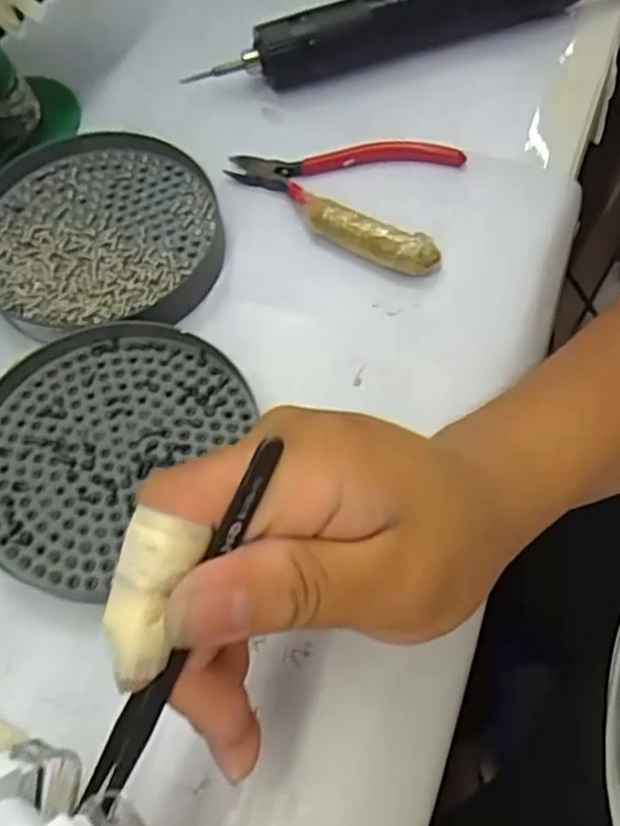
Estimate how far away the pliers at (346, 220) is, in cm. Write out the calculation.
Edge pixels: (227, 173), (466, 157)
Physical size across the line of sight ≈ 12.2 cm
Size in pixels = sqrt((466 - 227)^2 + (173 - 157)^2) = 240 px
Focal length ≈ 710 px
Distance = focal length * physical size / size in pixels = 710 * 12.2 / 240 = 36.1 cm
